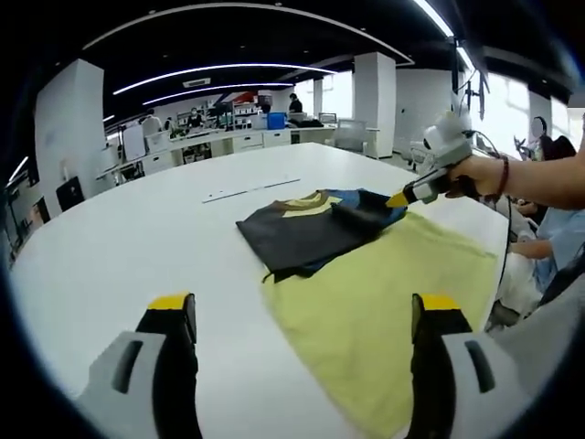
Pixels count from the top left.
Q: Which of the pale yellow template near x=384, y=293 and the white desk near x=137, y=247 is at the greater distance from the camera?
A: The white desk lies farther out.
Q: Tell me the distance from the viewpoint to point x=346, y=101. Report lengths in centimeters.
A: Approximately 479.0 cm.
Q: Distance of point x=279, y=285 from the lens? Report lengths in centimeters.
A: Roughly 23.1 cm.
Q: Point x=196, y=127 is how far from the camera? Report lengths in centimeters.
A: About 457.1 cm.
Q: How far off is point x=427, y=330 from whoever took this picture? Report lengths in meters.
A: 0.065 m from the camera.
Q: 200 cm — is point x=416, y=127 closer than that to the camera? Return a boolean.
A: false
